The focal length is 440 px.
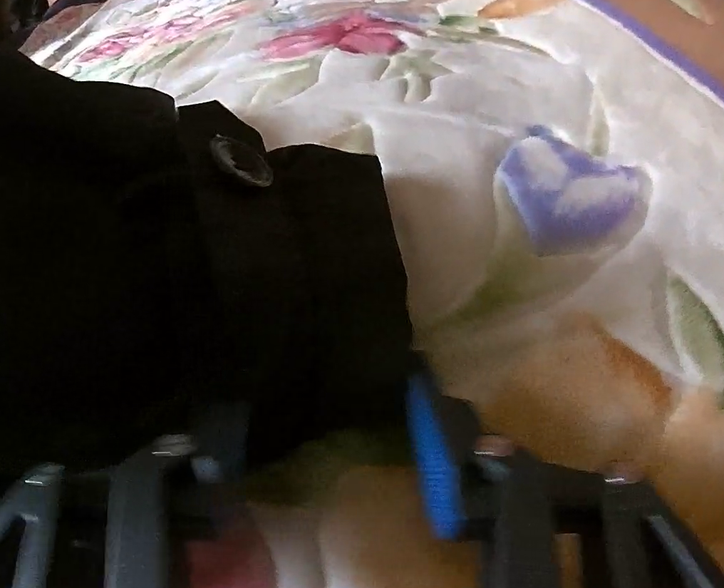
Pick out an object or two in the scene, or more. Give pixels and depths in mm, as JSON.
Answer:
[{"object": "plush blanket", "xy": [587, 301], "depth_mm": 124}]

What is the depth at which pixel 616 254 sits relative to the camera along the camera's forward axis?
0.134m

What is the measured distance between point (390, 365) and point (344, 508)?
3.9 cm

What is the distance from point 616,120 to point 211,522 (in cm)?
22.9

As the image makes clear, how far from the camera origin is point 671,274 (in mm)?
124

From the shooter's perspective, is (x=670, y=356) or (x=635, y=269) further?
(x=635, y=269)

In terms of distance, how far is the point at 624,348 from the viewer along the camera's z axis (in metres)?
0.111

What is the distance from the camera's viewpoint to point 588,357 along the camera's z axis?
0.366 ft

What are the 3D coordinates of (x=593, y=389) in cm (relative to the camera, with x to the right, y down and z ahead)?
(6.1, 2.6, 10.5)

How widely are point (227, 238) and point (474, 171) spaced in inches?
4.08

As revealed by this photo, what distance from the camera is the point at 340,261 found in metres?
0.134

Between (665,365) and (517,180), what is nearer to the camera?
(665,365)

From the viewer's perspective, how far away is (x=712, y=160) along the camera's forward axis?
15.1cm

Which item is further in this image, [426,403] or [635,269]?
[635,269]

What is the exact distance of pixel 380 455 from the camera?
107 millimetres

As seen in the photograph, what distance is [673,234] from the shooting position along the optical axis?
0.134m

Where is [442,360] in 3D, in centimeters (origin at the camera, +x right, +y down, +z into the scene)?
(2.2, 1.8, 12.0)

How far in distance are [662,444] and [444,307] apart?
0.249 ft
